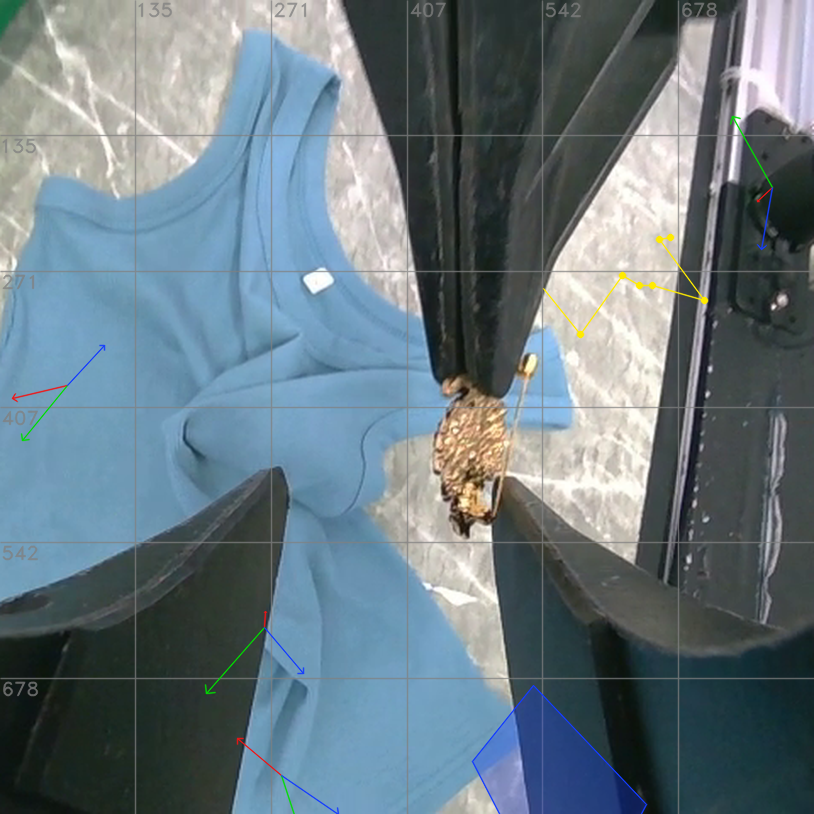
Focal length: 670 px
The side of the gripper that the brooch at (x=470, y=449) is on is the right.
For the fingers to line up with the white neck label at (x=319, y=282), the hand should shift 0.053 m left.
